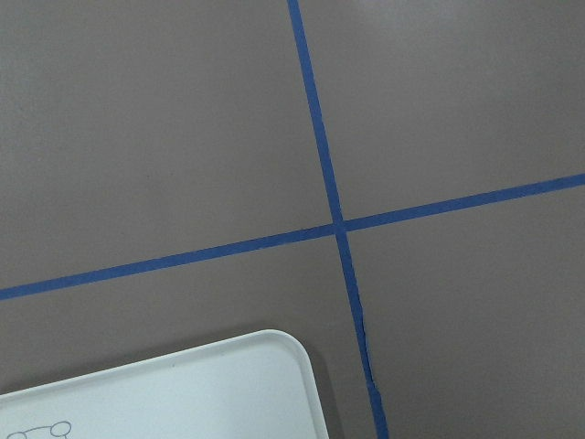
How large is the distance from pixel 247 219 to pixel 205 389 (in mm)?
153

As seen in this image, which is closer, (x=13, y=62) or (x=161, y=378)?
(x=161, y=378)

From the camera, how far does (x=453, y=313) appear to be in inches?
14.38

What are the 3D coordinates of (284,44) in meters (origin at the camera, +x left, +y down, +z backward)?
(0.008, -0.169, -0.404)

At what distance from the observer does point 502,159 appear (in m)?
0.379

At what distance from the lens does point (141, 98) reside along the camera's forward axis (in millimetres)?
406

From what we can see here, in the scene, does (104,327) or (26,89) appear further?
(26,89)

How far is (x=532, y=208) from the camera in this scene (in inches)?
14.64

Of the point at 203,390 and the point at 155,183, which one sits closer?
the point at 203,390

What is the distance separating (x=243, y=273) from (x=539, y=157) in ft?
0.927

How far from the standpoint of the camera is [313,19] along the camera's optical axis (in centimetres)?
40.5

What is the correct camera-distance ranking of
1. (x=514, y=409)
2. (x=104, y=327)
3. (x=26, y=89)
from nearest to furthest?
(x=514, y=409)
(x=104, y=327)
(x=26, y=89)

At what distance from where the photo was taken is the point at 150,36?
413mm

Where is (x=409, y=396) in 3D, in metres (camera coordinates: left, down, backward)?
(-0.098, 0.147, -0.359)

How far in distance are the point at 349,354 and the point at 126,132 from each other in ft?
0.949

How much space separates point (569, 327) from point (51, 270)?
0.460 meters

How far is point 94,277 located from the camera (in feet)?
1.274

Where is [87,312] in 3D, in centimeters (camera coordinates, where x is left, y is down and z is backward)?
(18.6, 8.2, -38.5)

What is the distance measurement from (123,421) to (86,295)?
115 mm

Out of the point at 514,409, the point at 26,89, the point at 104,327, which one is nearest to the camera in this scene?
the point at 514,409

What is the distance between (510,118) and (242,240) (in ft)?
0.870

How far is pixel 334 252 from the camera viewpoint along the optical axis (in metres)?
0.378

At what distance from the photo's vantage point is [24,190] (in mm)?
402
